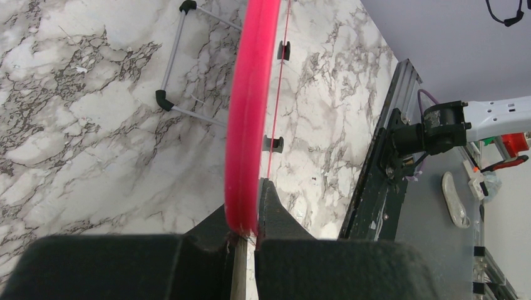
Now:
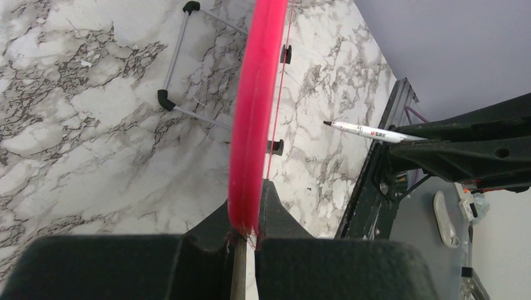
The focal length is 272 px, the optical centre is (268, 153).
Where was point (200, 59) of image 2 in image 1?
[196, 55]
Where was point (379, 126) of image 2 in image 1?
[383, 110]
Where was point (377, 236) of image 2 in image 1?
[386, 221]
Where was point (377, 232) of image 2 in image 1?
[386, 217]
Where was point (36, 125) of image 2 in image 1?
[38, 135]
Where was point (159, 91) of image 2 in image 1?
[157, 92]
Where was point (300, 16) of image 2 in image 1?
[294, 4]
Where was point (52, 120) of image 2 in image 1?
[53, 128]
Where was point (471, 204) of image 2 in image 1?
[481, 182]
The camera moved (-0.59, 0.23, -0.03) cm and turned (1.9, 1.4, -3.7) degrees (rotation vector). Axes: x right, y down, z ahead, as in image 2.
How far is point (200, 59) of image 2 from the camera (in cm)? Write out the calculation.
In image 1: (196, 55)
Lens distortion: small
With the camera's turn undone = (196, 55) rotated by (-1.9, -1.4, 3.7) degrees = (196, 60)
Parallax in x = 196 - 200 = -4 px, too small to triangulate
Depth by eye: about 34.5 cm
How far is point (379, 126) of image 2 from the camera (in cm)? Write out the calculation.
In image 1: (383, 110)
Lens distortion: small
With the camera's turn undone = (383, 110) rotated by (-1.9, -1.4, 3.7) degrees = (377, 127)
Parallax in x = 377 - 379 = -2 px, too small to triangulate
Depth by eye: about 64.8 cm
